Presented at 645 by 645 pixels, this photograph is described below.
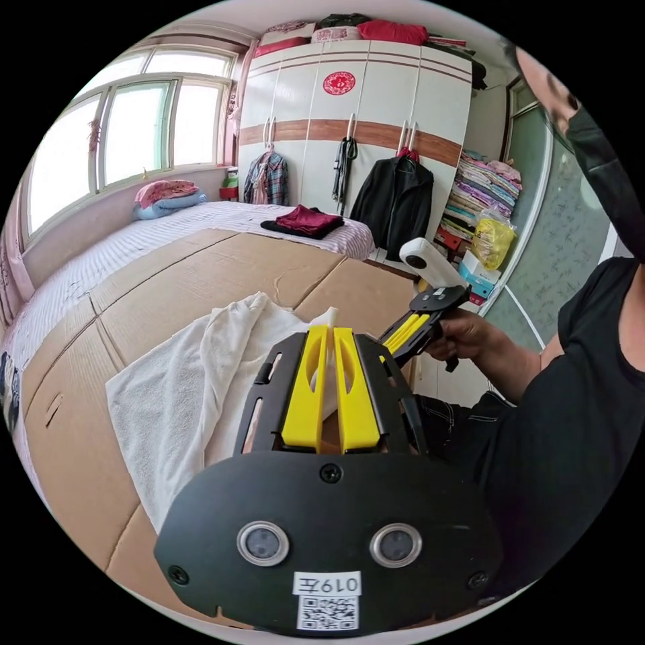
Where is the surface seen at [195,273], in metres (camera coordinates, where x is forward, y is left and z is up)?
(0.529, 0.430, 0.174)

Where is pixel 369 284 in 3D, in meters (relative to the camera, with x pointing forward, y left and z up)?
(0.586, -0.146, 0.134)

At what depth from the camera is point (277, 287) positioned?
50.7cm

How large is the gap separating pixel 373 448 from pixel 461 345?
23.7cm

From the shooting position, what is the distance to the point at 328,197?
2010mm

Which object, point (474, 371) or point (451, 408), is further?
point (474, 371)

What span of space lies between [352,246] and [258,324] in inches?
30.55

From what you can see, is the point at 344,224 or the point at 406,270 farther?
the point at 406,270

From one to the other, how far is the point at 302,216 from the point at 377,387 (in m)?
1.170

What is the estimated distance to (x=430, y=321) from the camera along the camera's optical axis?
0.201 metres

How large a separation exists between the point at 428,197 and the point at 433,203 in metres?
0.202

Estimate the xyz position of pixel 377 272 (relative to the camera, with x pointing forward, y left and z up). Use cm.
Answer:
(66.4, -19.5, 19.8)

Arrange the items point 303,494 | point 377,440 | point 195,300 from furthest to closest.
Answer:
1. point 195,300
2. point 377,440
3. point 303,494

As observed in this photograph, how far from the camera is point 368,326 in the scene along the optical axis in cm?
43.3

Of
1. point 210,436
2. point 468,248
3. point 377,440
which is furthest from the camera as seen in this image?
point 468,248

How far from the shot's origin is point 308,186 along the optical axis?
2.007m

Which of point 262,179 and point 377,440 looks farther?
point 262,179

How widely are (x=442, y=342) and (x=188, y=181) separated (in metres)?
2.752

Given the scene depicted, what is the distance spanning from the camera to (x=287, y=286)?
51.7cm

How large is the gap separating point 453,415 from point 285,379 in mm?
407

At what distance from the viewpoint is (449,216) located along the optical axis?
1.645 metres

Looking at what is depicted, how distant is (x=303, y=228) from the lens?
0.871 metres

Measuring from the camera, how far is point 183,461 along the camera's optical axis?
174mm
